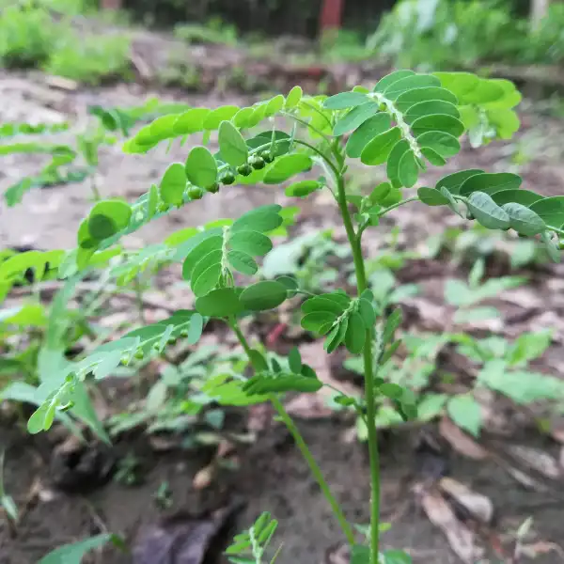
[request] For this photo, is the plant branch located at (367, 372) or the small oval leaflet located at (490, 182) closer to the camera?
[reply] The small oval leaflet, it seems.
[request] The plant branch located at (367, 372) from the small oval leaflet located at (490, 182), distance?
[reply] It comes to 4.5 centimetres.
